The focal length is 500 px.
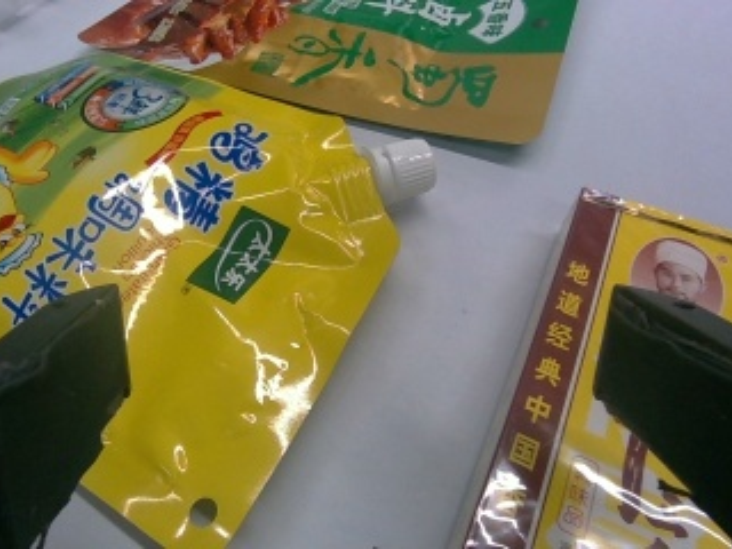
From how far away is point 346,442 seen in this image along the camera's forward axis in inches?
5.72

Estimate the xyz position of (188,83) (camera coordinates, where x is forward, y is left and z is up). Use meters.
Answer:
(0.201, 0.074, 0.080)

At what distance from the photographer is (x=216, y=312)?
0.14 metres

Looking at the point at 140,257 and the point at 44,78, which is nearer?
the point at 140,257

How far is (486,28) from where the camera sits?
0.24 metres

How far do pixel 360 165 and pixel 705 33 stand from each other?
0.666 ft

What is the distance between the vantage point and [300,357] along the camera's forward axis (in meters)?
0.14

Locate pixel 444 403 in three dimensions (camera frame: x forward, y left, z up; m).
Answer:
(0.152, -0.023, -0.039)

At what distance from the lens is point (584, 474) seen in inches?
4.54

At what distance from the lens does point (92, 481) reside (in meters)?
0.12

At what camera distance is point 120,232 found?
0.15m

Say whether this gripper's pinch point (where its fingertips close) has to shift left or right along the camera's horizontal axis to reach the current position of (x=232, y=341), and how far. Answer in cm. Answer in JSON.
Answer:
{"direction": "left", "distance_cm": 3.6}

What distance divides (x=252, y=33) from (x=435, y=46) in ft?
0.29

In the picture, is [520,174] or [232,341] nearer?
[232,341]

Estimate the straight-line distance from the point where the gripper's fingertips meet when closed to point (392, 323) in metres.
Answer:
0.06

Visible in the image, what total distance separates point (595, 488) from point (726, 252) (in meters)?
0.08

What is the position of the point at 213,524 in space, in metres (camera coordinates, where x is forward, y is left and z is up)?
(0.120, 0.038, -0.062)

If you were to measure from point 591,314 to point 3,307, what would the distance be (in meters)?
0.17

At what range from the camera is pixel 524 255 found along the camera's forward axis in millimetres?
180

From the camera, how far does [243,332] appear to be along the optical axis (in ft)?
0.47

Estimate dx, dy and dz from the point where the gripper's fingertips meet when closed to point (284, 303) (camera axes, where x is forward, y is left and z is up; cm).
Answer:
(3.7, 2.2, -0.2)

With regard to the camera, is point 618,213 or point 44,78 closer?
point 618,213

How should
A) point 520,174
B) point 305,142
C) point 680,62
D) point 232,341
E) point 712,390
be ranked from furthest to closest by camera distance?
point 680,62 > point 520,174 > point 305,142 > point 232,341 > point 712,390

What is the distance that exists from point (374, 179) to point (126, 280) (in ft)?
0.28

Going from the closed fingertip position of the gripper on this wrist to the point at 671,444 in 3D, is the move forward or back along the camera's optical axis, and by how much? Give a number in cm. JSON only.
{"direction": "back", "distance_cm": 3.4}

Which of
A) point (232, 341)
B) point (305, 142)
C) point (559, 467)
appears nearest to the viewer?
point (559, 467)

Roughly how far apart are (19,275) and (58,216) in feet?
0.08
